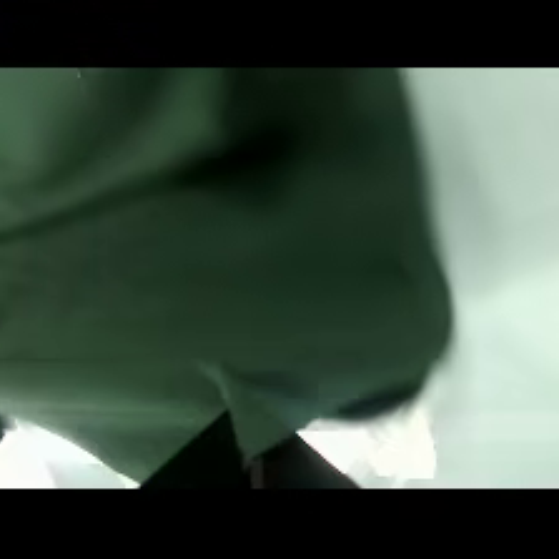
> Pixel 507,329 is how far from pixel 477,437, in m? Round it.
0.05 m
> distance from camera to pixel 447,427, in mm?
Close to 231 mm.
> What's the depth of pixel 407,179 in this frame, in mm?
The depth is 199 mm.
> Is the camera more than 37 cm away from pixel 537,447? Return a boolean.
false
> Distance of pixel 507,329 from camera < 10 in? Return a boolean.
true
